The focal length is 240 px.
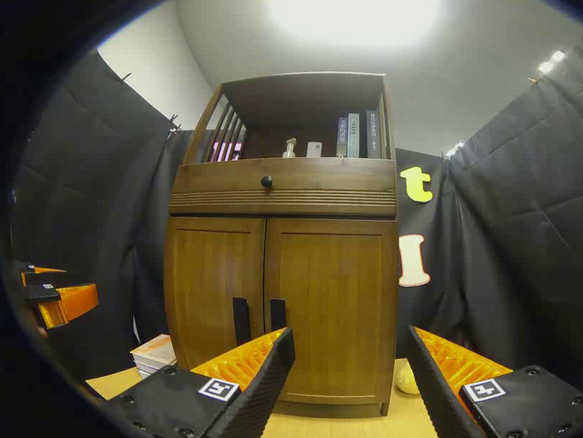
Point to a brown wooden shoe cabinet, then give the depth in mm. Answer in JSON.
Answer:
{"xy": [282, 256], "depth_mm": 457}

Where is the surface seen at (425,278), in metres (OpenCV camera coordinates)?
(0.689, 0.354, 1.027)

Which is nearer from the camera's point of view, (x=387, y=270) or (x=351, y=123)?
(x=387, y=270)

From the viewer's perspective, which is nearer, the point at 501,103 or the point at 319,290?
the point at 319,290

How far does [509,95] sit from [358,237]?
2341 mm

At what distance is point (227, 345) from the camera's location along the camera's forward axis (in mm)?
437

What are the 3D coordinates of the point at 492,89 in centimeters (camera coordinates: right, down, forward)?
(164.0, -142.3, 116.2)

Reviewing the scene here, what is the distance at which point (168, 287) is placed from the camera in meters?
0.483

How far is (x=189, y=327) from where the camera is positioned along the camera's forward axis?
0.459 metres

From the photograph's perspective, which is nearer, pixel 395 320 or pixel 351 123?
pixel 395 320

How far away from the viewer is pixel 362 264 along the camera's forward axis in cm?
42.0

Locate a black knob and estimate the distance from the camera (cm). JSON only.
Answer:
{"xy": [266, 181], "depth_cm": 48.6}

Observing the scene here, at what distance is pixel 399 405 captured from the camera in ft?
1.337

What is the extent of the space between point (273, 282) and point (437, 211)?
3.681 feet

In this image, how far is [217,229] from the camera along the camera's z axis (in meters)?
0.498

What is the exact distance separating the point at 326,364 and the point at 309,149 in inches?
28.28

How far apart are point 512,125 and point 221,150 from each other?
1.222 metres

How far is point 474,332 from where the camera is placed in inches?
26.95

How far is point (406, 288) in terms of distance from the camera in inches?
40.81
